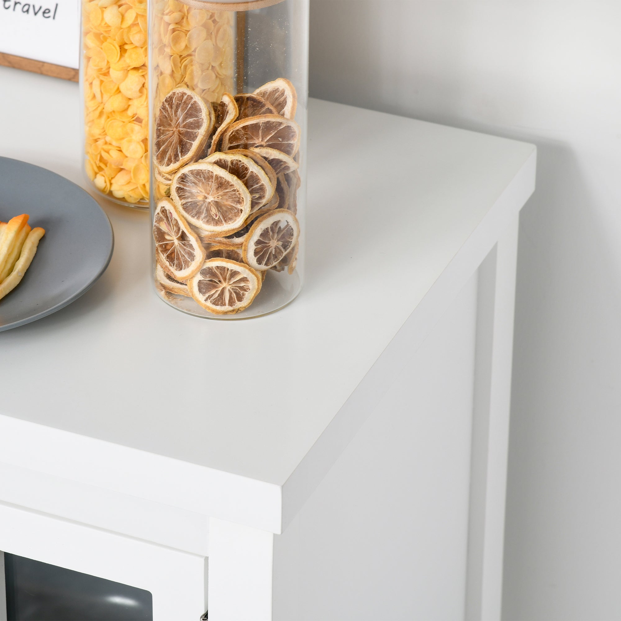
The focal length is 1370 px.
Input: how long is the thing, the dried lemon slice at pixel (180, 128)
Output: 1.9 inches.
